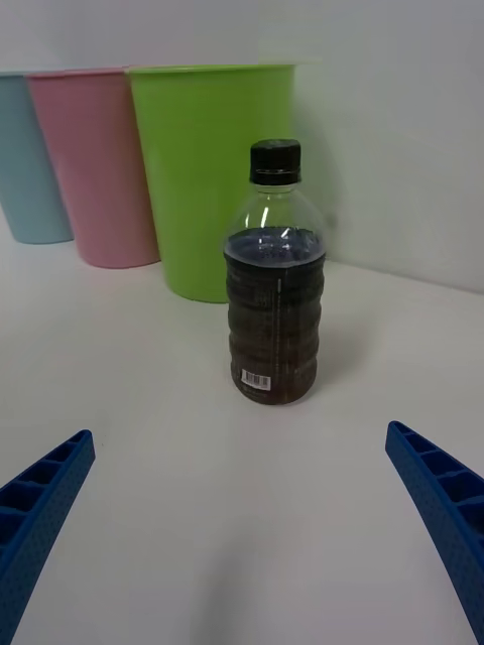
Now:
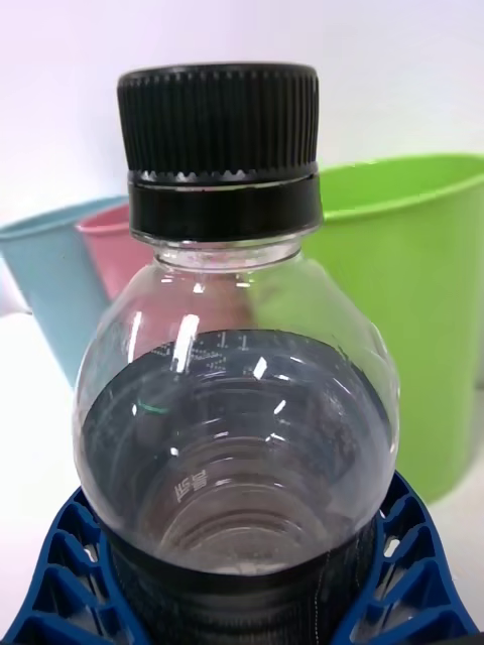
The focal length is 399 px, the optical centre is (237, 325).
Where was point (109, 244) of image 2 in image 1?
[48, 87]
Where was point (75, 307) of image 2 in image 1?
[21, 152]
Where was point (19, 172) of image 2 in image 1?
out of view
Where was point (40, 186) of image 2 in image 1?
out of view
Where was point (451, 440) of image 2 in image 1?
hidden
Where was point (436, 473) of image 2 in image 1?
hidden
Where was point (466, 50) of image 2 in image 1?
out of view
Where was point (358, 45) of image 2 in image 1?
out of view
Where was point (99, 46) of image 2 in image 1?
out of view
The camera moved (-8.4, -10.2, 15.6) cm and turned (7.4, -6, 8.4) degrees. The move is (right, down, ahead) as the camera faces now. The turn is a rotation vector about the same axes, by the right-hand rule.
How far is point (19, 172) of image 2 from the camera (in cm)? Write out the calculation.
In image 1: out of view, so can't triangulate
Depth ≈ 60.2 cm
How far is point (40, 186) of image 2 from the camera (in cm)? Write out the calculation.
In image 1: out of view, so can't triangulate
Depth ≈ 59.0 cm
